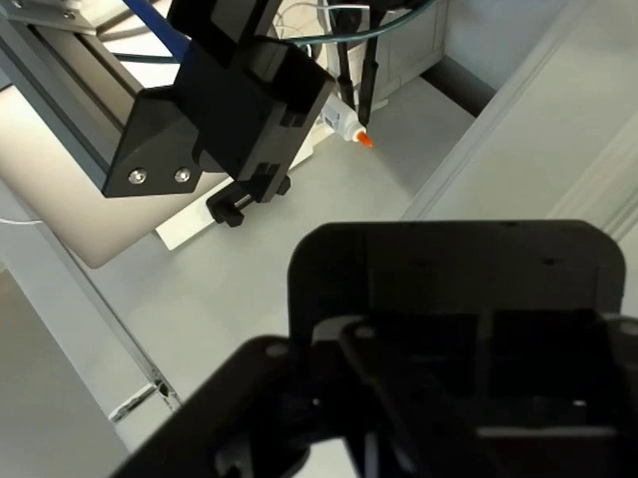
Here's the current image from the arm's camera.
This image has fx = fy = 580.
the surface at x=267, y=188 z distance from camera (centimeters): 39.3
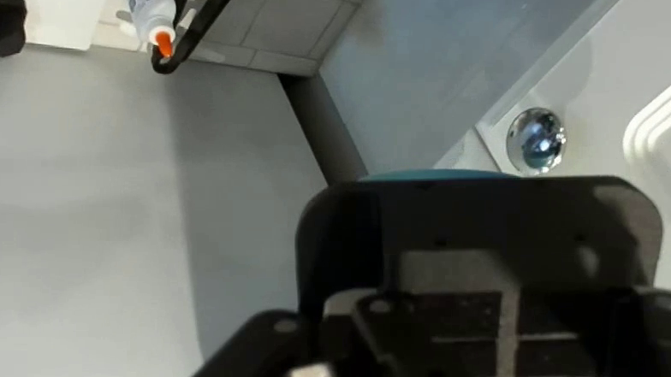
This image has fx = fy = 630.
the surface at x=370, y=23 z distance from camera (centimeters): 85.1
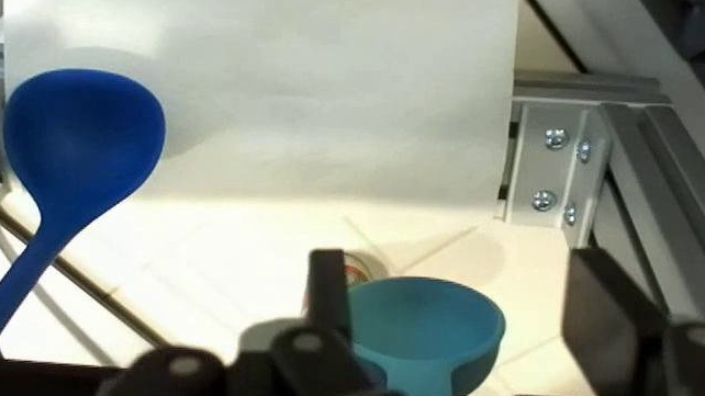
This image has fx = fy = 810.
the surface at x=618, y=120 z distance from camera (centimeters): 41.6
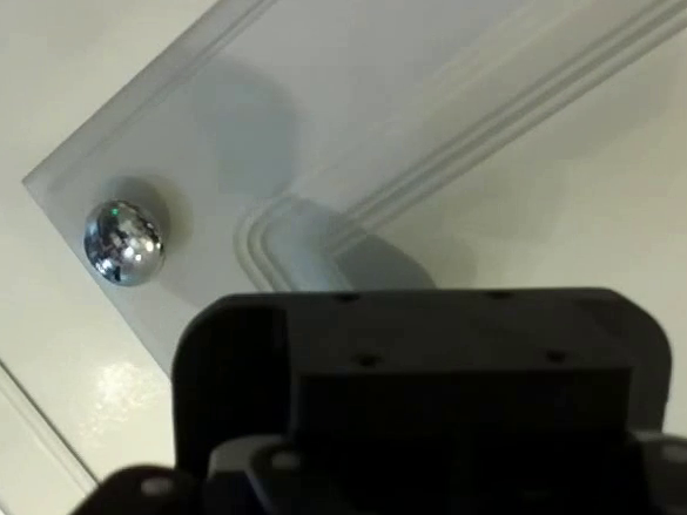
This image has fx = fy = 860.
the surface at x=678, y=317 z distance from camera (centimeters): 26.6
